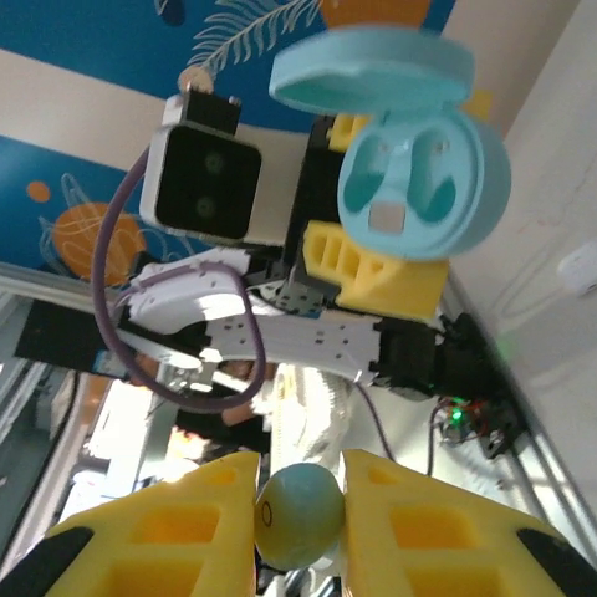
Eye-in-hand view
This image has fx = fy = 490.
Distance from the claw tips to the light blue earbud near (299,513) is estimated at 0.016 metres.
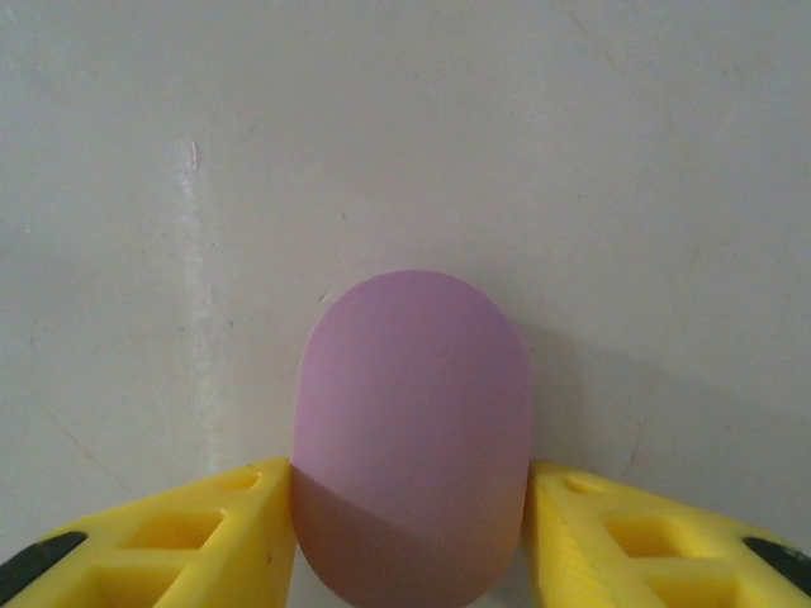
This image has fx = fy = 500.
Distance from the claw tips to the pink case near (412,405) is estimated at 0.019 metres.
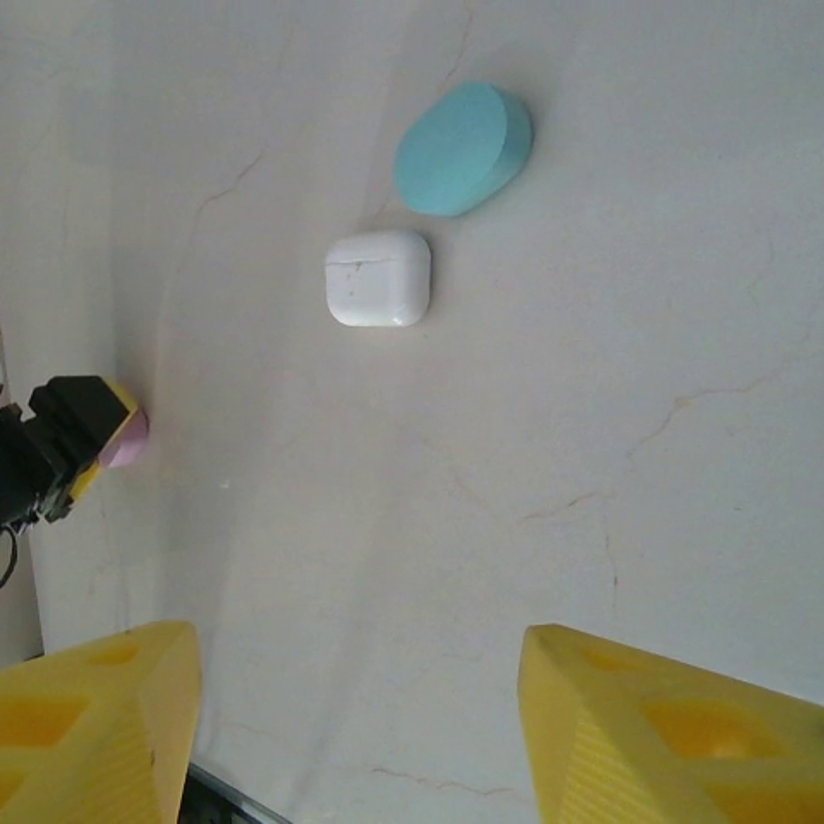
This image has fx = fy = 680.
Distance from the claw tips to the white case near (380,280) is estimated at 0.234 metres.
